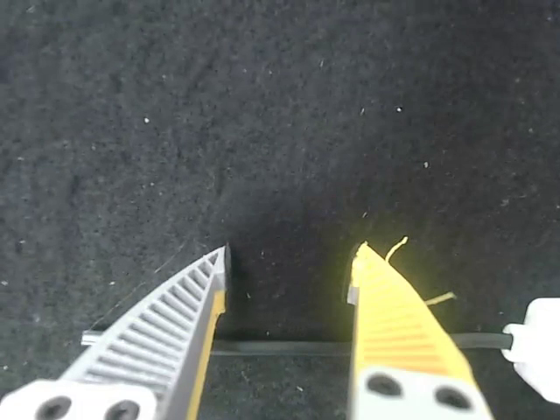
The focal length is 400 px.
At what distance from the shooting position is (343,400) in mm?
131

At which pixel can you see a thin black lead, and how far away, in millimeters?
(280,347), 124 millimeters

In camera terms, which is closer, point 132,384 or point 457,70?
point 132,384

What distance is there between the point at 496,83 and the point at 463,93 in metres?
0.011

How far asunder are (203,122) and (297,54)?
0.107ft

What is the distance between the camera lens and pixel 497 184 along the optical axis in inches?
4.88

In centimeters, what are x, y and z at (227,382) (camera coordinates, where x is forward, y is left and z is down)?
(12.6, 1.3, 5.6)

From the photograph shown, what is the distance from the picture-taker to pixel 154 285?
4.70 inches

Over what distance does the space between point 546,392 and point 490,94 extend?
9.0 cm

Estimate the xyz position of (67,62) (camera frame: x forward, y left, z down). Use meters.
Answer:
(0.109, 0.055, -0.039)

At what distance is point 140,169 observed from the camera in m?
0.114

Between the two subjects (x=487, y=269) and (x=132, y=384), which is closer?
(x=132, y=384)

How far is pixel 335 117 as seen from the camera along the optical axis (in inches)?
4.56

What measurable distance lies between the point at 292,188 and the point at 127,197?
4.8 centimetres

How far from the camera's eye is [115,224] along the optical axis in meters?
0.116

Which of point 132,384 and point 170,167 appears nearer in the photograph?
point 132,384

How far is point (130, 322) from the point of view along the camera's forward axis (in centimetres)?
9.0

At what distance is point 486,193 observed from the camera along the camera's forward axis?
0.124 metres
